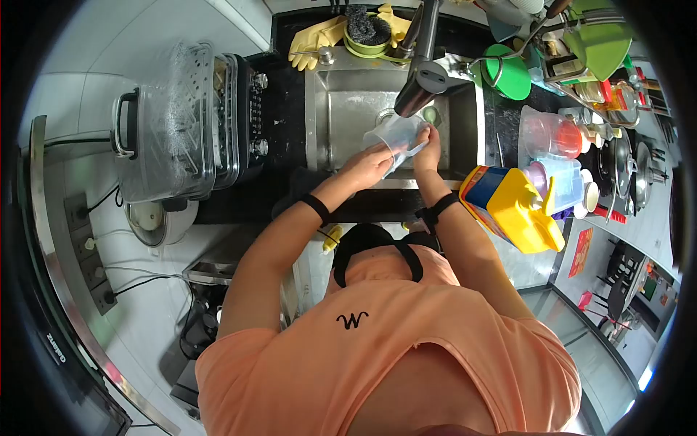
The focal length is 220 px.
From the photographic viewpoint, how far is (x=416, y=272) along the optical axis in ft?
1.317

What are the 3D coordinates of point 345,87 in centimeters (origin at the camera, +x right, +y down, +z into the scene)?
(-0.6, -44.5, 66.6)

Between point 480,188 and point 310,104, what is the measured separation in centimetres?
46.6

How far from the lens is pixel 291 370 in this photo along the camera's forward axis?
16.9 cm

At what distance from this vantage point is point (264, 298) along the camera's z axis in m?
0.295

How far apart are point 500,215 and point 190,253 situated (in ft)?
3.516

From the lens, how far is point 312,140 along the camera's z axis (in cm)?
54.7

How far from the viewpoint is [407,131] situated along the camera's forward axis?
50.2 centimetres

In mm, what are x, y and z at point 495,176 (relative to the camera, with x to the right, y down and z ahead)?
(327, -93, 407)

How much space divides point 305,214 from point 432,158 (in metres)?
0.294

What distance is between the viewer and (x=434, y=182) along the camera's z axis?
0.418 metres

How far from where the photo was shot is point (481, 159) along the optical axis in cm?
53.8

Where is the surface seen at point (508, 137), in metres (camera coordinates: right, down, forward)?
(0.493, -0.247, 0.518)

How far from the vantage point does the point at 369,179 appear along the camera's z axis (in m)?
0.445

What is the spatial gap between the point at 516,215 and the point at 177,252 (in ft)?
3.554

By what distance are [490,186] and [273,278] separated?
0.466 meters

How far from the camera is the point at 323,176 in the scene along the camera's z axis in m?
0.578

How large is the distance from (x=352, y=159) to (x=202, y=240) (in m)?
0.861
